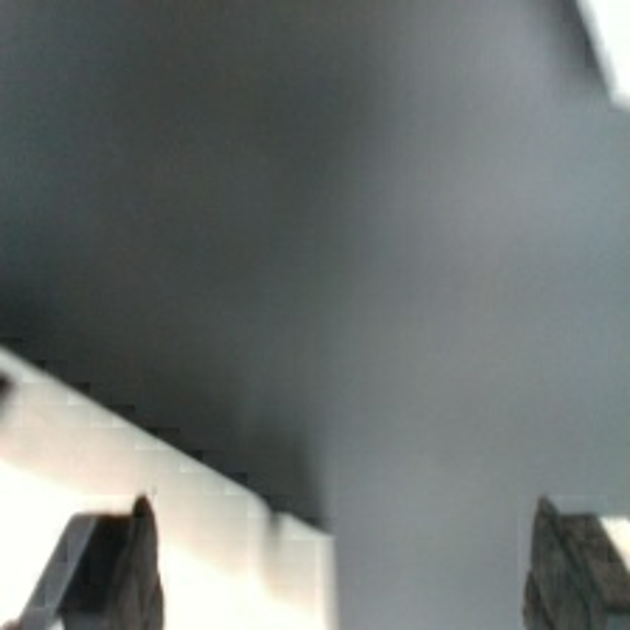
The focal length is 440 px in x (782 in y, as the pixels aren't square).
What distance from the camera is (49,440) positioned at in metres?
0.144

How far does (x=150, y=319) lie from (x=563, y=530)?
0.129m

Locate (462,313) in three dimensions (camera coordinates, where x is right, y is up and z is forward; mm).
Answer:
(52, -1, 162)

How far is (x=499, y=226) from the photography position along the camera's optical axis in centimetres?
15.5

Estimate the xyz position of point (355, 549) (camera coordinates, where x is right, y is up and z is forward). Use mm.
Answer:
(15, -55, 182)

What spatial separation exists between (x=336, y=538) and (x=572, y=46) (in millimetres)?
130

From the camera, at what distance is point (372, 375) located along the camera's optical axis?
0.541ft

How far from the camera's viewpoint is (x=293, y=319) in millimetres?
158

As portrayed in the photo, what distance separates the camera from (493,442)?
0.174m

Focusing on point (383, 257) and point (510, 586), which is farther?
point (510, 586)

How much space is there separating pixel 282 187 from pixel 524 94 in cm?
8.1

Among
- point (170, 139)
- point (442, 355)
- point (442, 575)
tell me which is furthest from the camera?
point (442, 575)

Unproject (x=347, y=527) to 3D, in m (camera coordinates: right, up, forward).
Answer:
(0.011, -0.049, 0.179)

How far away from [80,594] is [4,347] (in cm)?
11.3

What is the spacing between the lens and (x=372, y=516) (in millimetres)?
179

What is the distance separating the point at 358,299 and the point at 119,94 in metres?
0.086

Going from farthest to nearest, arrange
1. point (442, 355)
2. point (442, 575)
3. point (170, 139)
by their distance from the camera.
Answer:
point (442, 575) > point (442, 355) > point (170, 139)

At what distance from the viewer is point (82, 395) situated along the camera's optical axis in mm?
159

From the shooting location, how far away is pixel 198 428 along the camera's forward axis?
166mm

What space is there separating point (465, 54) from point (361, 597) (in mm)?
126

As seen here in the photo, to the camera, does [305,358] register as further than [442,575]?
No

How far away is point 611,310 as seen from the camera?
16.5 centimetres

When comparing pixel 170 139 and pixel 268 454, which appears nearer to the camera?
pixel 170 139
